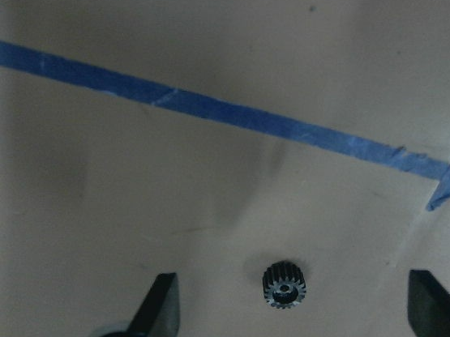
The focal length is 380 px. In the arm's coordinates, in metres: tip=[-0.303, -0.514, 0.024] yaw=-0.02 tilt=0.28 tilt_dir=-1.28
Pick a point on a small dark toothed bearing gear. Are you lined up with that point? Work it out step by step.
Small dark toothed bearing gear: at (284, 280)
Where the gripper would land: (281, 237)
Error right in the picture ≈ 0.000 m
Error up in the picture ≈ -0.020 m
Picture right, in the arm's axes = (cos(yaw), sin(yaw)) = (cos(-0.02), sin(-0.02)) = (1.000, -0.020)
Picture up, in the arm's axes = (-sin(yaw), cos(yaw)) = (0.020, 1.000)
Move = error right · picture right + error up · picture up = 0.000 · (1.000, -0.020) + (-0.020) · (0.020, 1.000) = (0.000, -0.020) m
Target = tip + move = (-0.303, -0.514) + (0.000, -0.020) = (-0.303, -0.534) m
Distance to move = √(0.000² + (-0.020)²) = 0.02000 m
Lined up (within 0.02 m)? 0.02000 ≥ 0.02, so no
